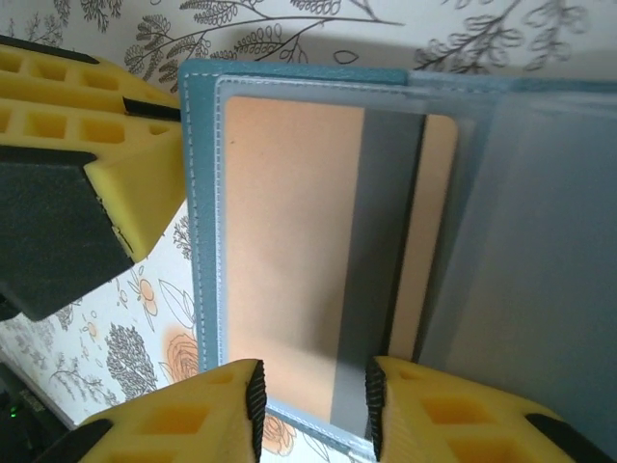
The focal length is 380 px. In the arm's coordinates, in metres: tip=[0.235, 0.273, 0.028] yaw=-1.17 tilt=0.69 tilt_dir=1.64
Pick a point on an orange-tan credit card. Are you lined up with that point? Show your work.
Orange-tan credit card: pixel (289, 241)
Spot straight below the gripper: (333, 361)
Gap right in the image: about -0.011 m
Gap up in the image: about 0.032 m
Image right, in the arm's axes = (cos(yaw), sin(yaw)) = (cos(-1.17), sin(-1.17)) = (0.390, -0.921)
Image up, in the arm's axes = (-sin(yaw), cos(yaw)) = (0.921, 0.390)
Move = gap right * image right + gap up * image up = -0.011 * (0.390, -0.921) + 0.032 * (0.921, 0.390) = (0.025, 0.023) m
Goal = tip + move = (0.235, 0.273) + (0.025, 0.023) = (0.260, 0.296) m
Length of the move = sqrt(0.025^2 + 0.023^2) = 0.034 m
Lined up (within 0.02 m)? 0.034 >= 0.02, so no
